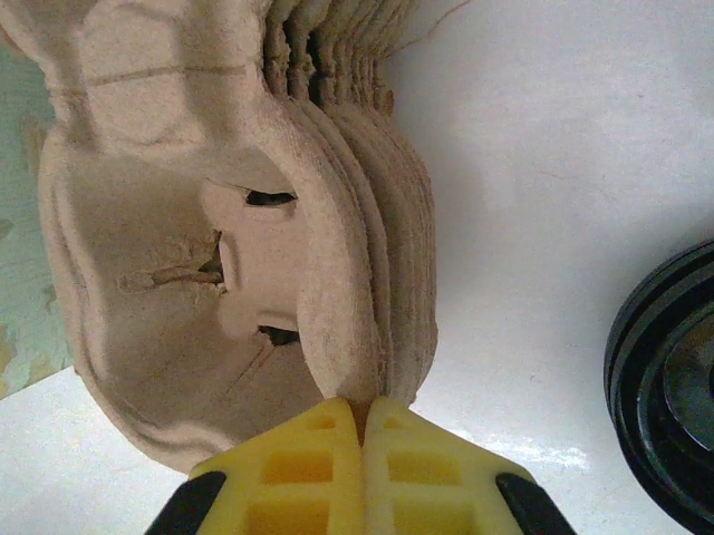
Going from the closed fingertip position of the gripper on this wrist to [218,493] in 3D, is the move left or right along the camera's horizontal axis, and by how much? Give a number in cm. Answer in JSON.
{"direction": "left", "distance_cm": 2.0}

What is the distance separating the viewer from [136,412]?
0.438 ft

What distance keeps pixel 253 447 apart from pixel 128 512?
0.30m

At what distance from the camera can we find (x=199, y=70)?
90 millimetres

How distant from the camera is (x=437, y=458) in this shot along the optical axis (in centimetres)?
7.1

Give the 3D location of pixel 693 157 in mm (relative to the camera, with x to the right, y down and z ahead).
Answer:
(105, -34, 134)

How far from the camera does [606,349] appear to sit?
0.471 ft

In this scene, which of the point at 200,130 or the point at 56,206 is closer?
the point at 200,130

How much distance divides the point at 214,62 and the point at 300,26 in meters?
0.02

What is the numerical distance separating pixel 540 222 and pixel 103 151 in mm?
139

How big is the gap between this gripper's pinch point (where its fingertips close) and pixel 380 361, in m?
0.01

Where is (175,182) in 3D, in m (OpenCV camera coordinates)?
(-0.055, -0.026, 0.135)

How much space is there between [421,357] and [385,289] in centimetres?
3.1

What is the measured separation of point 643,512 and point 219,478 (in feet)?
0.58

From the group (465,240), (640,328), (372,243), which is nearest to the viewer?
(372,243)

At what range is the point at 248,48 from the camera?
0.286 ft

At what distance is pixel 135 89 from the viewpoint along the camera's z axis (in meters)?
0.10

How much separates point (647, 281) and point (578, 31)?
0.268 feet

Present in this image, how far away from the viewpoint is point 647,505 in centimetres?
16.3

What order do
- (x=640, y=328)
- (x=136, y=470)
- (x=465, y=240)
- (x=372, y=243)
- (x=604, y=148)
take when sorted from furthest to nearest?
1. (x=136, y=470)
2. (x=465, y=240)
3. (x=604, y=148)
4. (x=640, y=328)
5. (x=372, y=243)

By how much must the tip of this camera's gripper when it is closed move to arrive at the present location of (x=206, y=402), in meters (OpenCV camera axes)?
(-0.047, 0.008, 0.041)

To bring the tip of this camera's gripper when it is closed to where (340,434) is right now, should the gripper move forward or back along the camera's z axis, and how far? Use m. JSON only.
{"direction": "back", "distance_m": 0.018}

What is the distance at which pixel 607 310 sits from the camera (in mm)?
153

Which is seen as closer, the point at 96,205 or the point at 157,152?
the point at 157,152

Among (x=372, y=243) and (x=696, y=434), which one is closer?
(x=372, y=243)

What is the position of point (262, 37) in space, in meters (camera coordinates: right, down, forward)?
(-0.018, -0.046, 0.087)

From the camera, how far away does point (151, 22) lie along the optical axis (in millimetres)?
91
